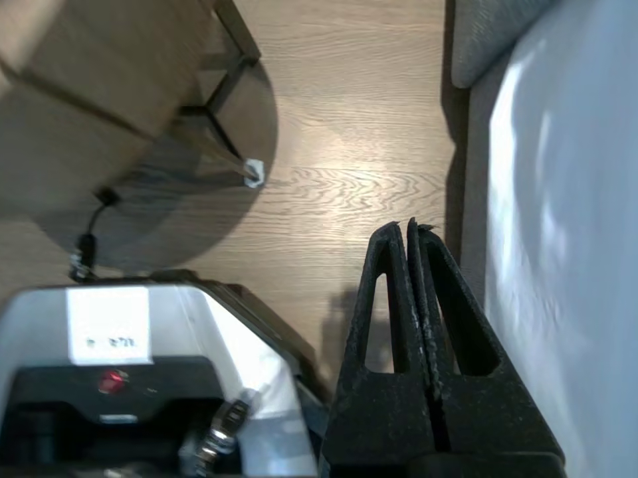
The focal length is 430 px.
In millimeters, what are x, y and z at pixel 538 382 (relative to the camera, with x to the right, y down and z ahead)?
(184, 121, 345)

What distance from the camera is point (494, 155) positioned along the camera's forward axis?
437 mm

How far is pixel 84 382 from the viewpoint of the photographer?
24.23 inches

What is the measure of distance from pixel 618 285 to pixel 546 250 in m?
0.082

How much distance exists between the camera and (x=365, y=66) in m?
0.771

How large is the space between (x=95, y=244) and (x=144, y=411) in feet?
1.138

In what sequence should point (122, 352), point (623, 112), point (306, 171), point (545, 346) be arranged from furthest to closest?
1. point (306, 171)
2. point (122, 352)
3. point (545, 346)
4. point (623, 112)

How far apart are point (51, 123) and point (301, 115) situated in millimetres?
551

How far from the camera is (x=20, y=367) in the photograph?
0.630 m

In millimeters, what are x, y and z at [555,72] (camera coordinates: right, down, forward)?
(176, -124, 304)

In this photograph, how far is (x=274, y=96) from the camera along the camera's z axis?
0.791 m

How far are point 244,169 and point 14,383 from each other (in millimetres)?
454

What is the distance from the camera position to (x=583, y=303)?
0.285 m

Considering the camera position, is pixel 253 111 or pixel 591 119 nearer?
pixel 591 119

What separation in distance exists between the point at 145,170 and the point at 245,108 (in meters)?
0.218

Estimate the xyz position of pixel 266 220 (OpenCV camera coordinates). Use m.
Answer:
(-0.093, -0.033, 0.774)

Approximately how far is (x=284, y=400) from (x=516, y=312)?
1.086 ft

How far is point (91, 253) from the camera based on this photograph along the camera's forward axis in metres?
0.779

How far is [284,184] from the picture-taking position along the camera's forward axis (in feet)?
2.537

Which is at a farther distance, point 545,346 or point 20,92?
point 545,346

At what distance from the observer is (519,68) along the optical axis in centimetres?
37.9

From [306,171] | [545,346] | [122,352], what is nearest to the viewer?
[545,346]

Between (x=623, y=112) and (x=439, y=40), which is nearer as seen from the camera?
(x=623, y=112)
